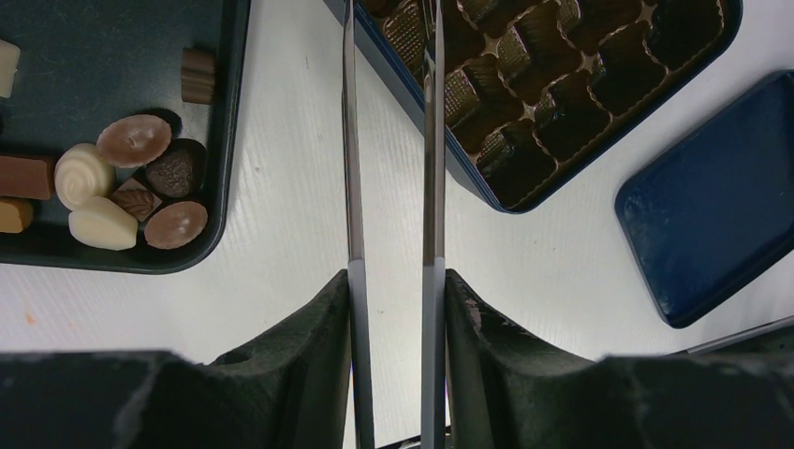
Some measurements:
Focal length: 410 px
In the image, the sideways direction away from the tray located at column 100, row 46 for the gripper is right.
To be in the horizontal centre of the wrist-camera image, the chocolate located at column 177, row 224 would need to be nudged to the right.
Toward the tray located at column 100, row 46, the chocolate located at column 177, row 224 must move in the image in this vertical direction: up.
